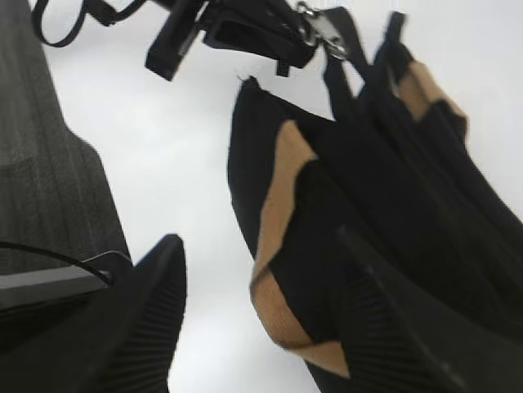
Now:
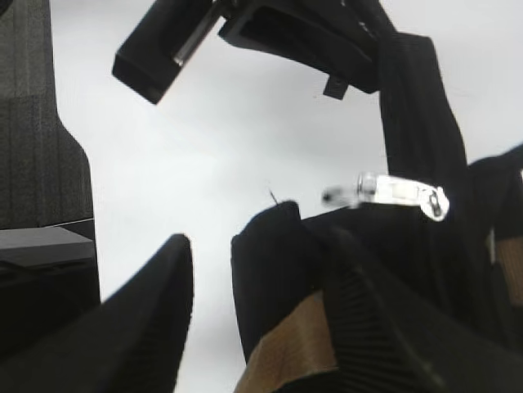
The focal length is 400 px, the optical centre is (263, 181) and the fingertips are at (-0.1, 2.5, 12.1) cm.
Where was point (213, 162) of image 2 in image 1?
[202, 142]
